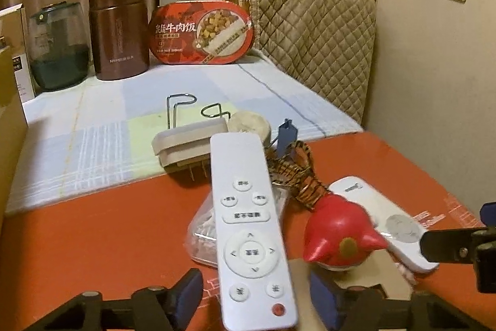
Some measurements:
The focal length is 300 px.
[INFO] the long white remote at [257, 297] span across: 1.5 inches
[INFO] 3D distance between the blue clip at [286, 135] and the long white remote at [257, 297]: 7.1 inches
